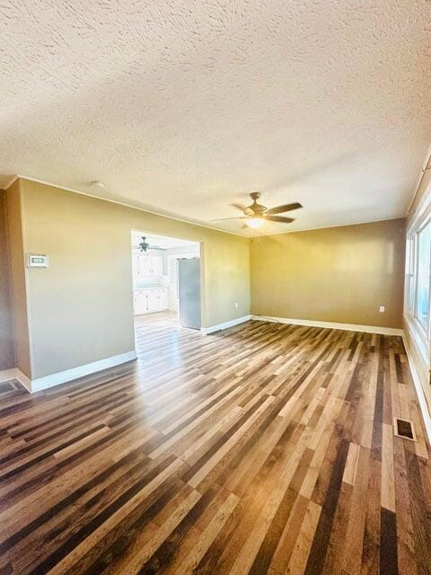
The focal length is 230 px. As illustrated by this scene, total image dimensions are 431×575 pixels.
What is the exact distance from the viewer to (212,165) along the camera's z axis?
245 cm

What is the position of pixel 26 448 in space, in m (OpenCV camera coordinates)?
(-1.56, 1.33, 1.94)

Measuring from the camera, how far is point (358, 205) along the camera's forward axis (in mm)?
3949

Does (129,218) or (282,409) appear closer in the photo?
(282,409)

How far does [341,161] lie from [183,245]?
6671 millimetres

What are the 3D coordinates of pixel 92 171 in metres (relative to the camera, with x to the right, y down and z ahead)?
(-1.34, -1.27, 2.56)

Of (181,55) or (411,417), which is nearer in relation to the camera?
(181,55)

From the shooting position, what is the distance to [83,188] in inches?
121

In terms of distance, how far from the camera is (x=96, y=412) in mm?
2428

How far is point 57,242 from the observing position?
301 centimetres

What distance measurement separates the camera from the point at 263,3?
985mm

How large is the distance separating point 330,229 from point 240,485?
5.63 meters

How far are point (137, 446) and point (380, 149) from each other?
3.35 m

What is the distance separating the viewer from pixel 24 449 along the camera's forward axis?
193 cm

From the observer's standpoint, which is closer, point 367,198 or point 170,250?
point 367,198

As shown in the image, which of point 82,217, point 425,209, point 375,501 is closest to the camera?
point 375,501

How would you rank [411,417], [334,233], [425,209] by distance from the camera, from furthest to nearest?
[334,233]
[425,209]
[411,417]

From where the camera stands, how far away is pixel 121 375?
3.30m

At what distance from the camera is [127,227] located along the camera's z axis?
380cm

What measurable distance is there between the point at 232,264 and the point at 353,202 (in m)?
3.18

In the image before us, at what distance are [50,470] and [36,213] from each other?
267 centimetres

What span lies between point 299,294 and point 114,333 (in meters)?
4.62

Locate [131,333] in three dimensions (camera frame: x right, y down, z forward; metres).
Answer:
(-1.39, 0.76, 3.88)
